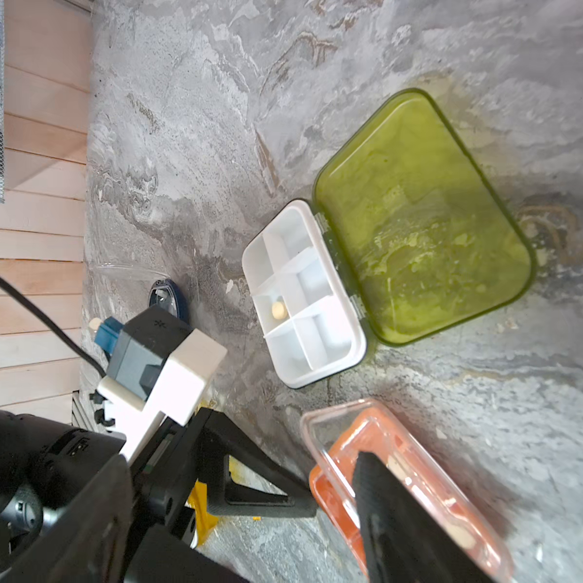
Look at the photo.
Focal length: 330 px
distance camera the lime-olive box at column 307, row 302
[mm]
186
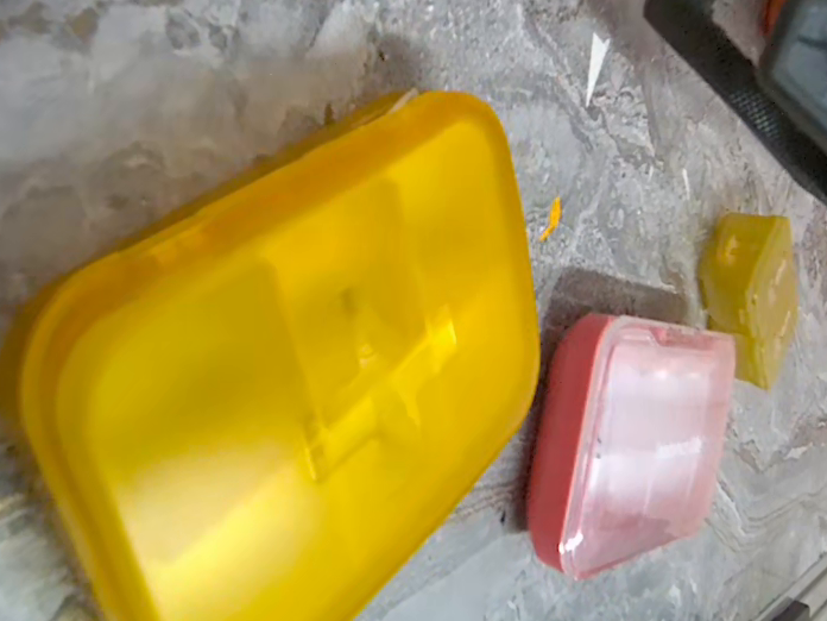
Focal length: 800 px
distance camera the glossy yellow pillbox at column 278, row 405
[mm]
118
